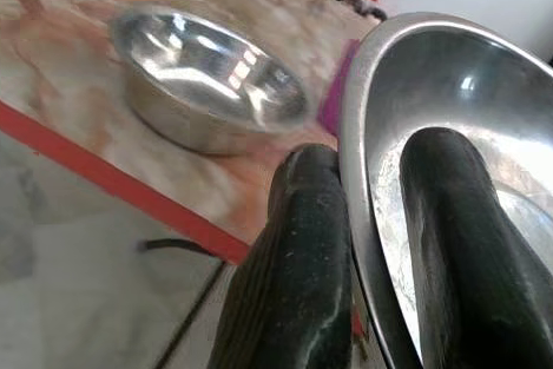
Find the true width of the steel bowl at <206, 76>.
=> Around 13.9 centimetres, I'd say.
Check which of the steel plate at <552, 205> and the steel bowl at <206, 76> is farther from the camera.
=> The steel bowl is further.
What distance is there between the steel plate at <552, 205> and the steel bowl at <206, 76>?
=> I'd say 27.8 centimetres.
